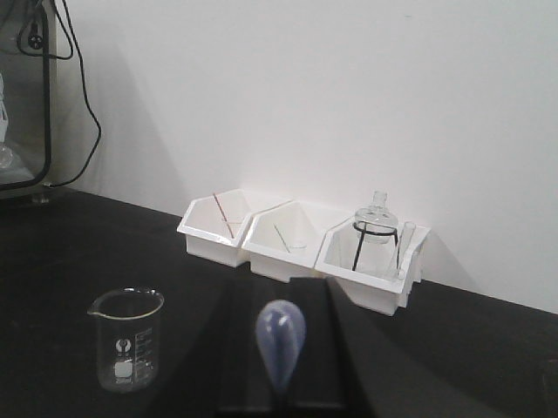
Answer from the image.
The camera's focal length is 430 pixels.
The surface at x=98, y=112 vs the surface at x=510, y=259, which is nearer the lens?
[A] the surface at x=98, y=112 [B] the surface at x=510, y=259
B
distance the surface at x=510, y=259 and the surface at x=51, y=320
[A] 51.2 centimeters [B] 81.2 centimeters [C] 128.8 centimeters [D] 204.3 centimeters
B
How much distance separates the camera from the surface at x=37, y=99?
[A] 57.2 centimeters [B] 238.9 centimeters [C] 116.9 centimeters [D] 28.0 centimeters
C
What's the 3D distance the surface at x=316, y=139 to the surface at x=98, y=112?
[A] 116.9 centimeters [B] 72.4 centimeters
B
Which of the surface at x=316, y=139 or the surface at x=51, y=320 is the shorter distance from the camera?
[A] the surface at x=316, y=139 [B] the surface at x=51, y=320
B
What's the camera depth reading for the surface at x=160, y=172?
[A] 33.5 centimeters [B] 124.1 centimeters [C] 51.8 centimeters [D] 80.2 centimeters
B
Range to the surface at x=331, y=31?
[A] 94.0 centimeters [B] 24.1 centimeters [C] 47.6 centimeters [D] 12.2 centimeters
A
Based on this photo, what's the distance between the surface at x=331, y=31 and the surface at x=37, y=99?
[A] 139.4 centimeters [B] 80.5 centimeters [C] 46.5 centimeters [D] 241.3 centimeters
B
